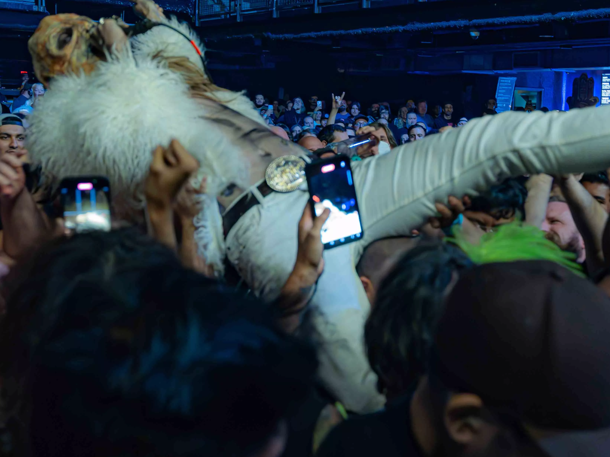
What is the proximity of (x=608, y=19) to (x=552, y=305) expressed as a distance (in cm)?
1041

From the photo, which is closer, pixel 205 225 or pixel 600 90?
pixel 205 225

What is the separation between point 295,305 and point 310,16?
13.1 metres

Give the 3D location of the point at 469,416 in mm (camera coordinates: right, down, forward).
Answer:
(227, 257, 1149)

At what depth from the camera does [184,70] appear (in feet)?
8.78

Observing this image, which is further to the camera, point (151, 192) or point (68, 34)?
point (68, 34)

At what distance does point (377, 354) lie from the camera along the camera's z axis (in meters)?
1.63

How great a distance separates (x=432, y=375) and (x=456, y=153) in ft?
3.73

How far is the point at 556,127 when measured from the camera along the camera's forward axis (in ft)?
6.85

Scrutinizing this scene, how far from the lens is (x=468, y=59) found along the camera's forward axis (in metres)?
15.4

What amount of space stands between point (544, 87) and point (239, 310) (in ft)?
48.5

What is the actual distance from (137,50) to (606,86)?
12.4 meters

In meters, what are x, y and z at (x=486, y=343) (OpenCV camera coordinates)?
(0.24, 0.15, 1.12)

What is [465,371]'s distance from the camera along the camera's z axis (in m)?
1.14

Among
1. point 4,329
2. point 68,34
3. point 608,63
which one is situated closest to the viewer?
point 4,329

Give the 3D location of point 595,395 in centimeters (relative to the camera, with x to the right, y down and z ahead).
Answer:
(39, 22, 111)

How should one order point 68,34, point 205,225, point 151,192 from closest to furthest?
point 151,192 → point 205,225 → point 68,34

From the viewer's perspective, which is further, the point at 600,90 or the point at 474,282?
the point at 600,90

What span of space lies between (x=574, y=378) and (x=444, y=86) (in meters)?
16.0

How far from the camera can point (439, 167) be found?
2.26 metres

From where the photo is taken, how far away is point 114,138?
2231 mm

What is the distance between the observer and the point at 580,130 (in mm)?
2042

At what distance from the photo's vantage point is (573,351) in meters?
1.11
